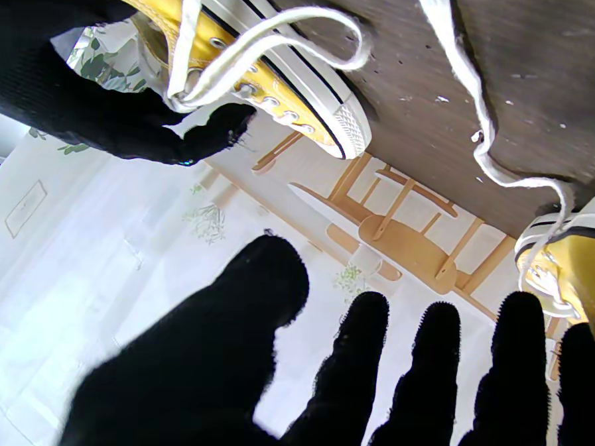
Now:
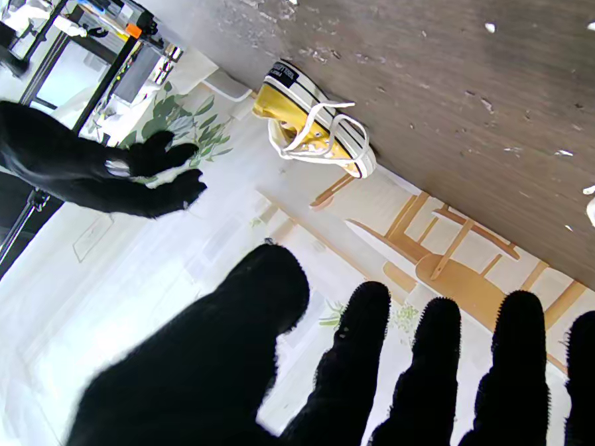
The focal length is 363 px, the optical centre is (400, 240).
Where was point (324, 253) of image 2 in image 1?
[267, 217]
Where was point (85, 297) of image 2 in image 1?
[23, 273]
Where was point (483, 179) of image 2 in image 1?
[402, 134]
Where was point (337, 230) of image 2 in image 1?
[279, 194]
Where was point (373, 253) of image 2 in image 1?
[317, 216]
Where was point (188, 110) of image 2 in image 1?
[119, 70]
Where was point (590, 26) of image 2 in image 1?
out of view
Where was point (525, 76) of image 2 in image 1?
[379, 16]
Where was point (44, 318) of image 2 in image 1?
out of view
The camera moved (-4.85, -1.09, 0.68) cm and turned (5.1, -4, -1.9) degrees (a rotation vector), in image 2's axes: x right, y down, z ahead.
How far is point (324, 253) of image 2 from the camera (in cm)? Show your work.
Same point in image 1: (267, 217)
Lens distortion: small
With the camera's turn undone = (267, 217) rotated by (-5.1, 4, 1.9) degrees = (296, 246)
Disparity in x = 296 - 324 = -28 px
Pixels from centre = 296 - 400 = -104 px
Depth = (focal length · move right - pixels from centre · move ahead) / disparity = (363 · (-4.85) - (-104) · 0.68) / (-28) = (-1760.55 - (-70.72)) / (-28) = -1689.83 / (-28) = 60.4 cm
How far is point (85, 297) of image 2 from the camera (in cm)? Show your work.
Same point in image 1: (23, 273)
Lens distortion: too large to triangulate
Estimated depth ≈ 74.9 cm
